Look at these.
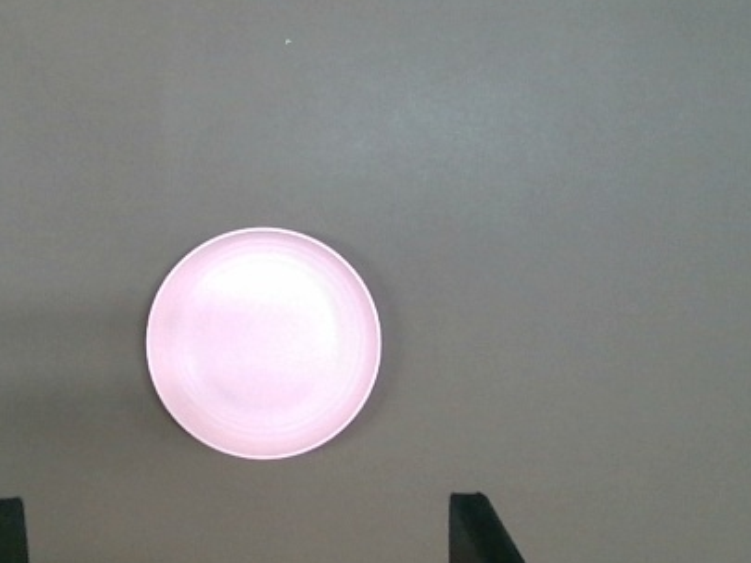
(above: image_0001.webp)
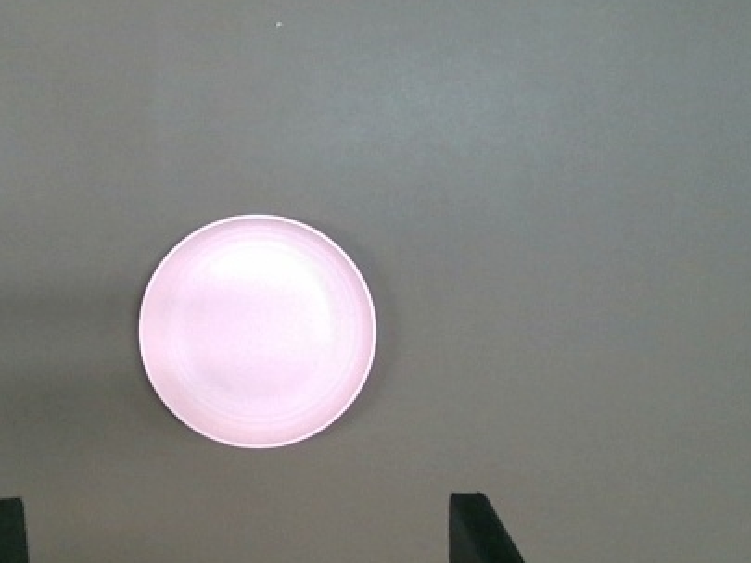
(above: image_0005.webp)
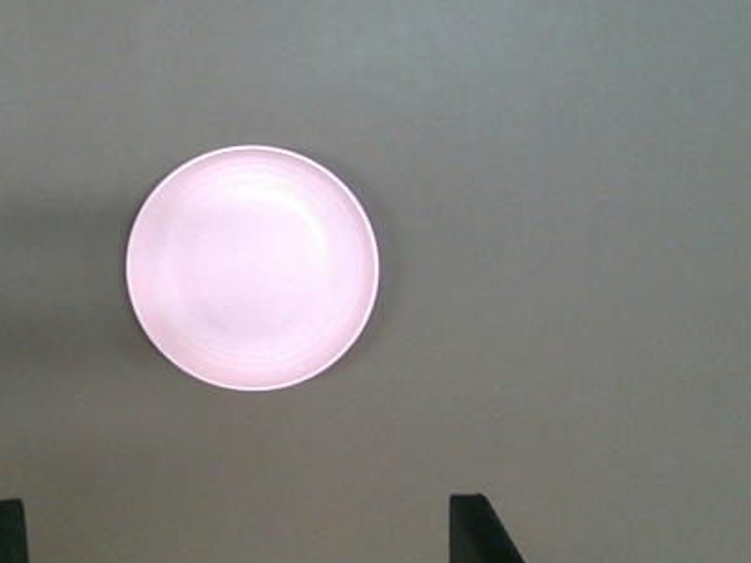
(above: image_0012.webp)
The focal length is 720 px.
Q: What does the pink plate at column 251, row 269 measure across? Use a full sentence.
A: In reality, the pink plate at column 251, row 269 is 0.199 m wide.
